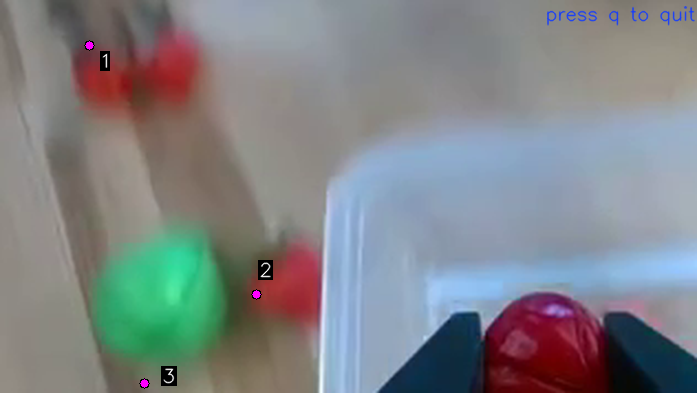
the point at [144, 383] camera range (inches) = 12.4
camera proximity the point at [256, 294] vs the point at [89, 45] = point at [256, 294]
